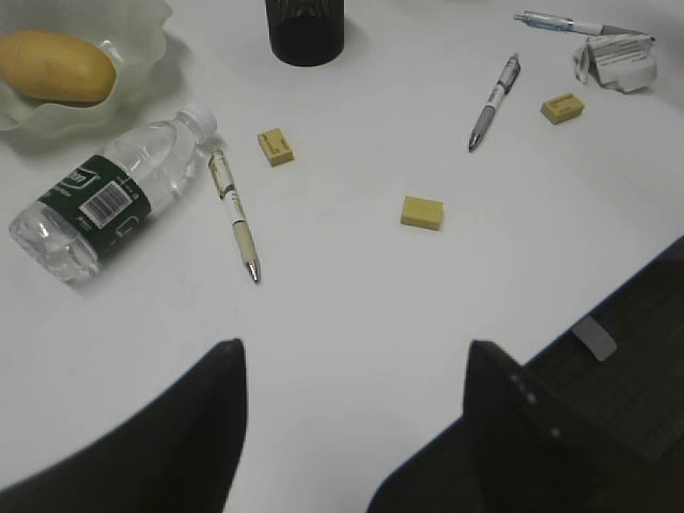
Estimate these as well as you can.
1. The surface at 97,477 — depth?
It's about 0.068 m away.
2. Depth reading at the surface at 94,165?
Maybe 0.382 m.
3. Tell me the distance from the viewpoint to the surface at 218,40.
I'd estimate 0.563 m.
